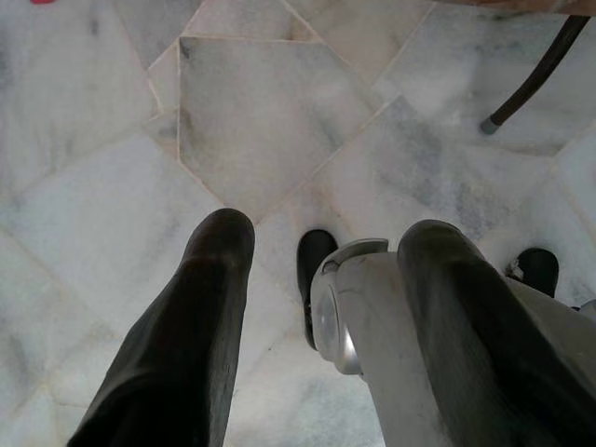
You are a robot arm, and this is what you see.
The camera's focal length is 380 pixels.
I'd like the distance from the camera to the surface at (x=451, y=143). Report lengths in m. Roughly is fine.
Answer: It's about 0.62 m away.
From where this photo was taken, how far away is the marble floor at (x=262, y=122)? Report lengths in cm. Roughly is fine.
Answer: 62 cm from the camera.
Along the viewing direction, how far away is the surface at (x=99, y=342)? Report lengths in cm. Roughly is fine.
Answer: Roughly 63 cm.
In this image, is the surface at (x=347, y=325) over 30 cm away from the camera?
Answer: no
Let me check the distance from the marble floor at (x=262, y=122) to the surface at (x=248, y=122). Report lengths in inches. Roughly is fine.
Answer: ~1 in
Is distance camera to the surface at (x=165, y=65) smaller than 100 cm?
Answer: yes
